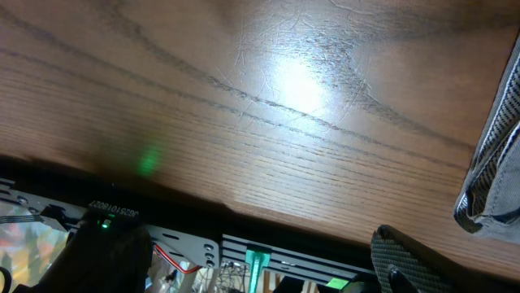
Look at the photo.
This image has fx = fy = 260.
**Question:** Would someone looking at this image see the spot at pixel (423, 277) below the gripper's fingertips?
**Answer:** yes

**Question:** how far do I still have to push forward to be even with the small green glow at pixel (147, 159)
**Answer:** approximately 11.1cm

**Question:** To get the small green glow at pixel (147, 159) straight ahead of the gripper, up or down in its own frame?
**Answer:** down

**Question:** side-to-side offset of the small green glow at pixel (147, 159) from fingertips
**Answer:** left 8.9cm

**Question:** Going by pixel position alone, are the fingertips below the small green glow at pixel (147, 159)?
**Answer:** yes

